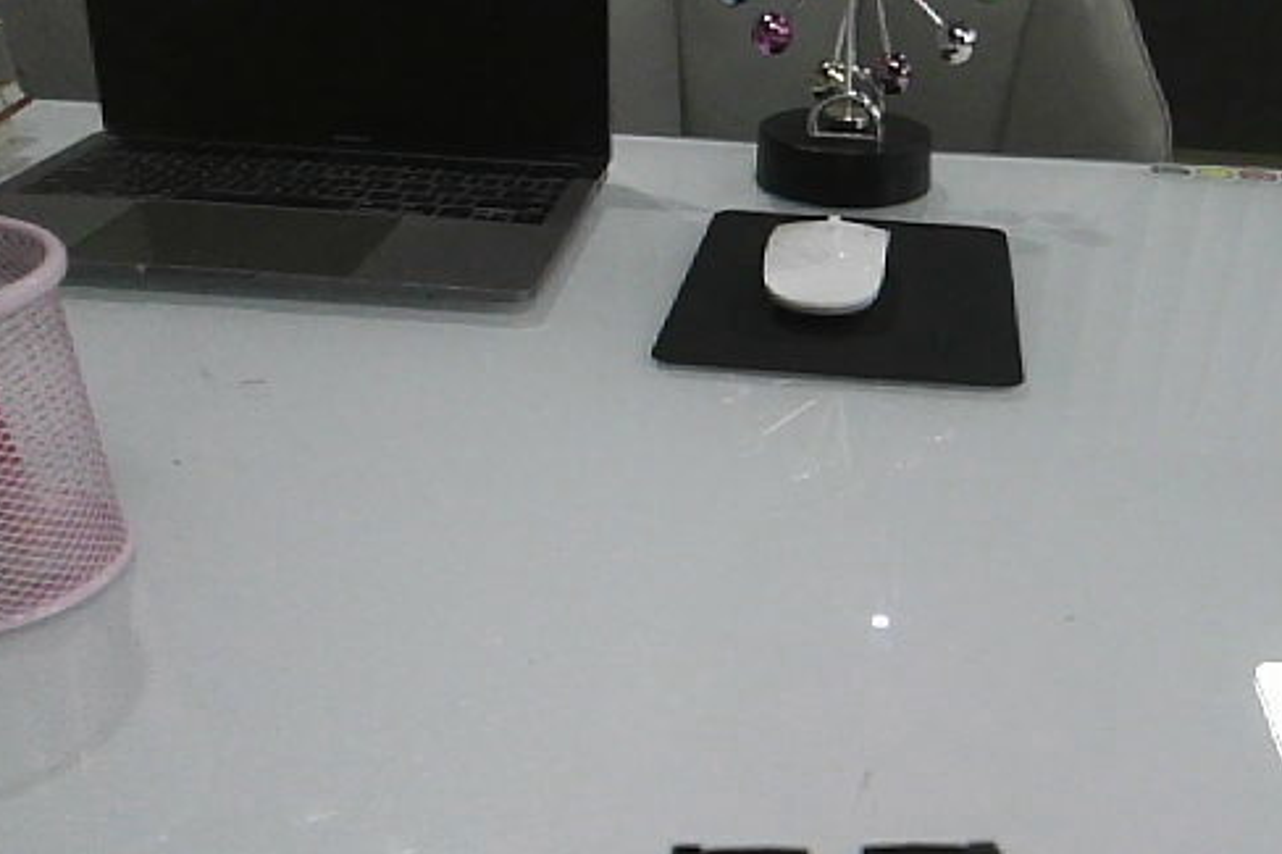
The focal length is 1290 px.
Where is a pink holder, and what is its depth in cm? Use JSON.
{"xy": [53, 532], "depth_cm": 38.7}
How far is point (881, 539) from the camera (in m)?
0.453
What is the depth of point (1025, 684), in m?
0.390
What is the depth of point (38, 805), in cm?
33.0
